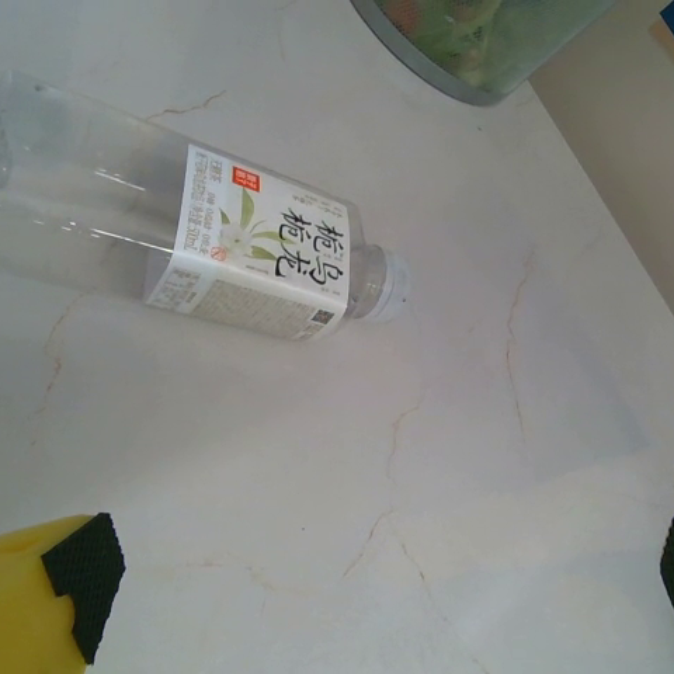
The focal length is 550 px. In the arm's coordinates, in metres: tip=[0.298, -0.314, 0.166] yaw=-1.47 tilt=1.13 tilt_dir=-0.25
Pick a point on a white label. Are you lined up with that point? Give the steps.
White label: pixel (181, 232)
Spot straight below the gripper: (149, 617)
Error right in the picture ≈ -0.028 m (as if seen from straight overhead; perspective puts the point's pixel right of the landing spot)
Error up in the picture ≈ 0.129 m
Picture right, in the arm's axes = (cos(yaw), sin(yaw)) = (cos(-1.47), sin(-1.47)) = (0.101, -0.995)
Picture up, in the arm's axes = (-sin(yaw), cos(yaw)) = (0.995, 0.101)
Move = error right · picture right + error up · picture up = -0.028 · (0.101, -0.995) + 0.129 · (0.995, 0.101) = (0.126, 0.041) m
Goal = tip + move = (0.298, -0.314) + (0.126, 0.041) = (0.424, -0.273) m
Distance to move = √(0.126² + 0.041²) = 0.133 m
Lined up (within 0.02 m)? 0.133 ≥ 0.02, so no
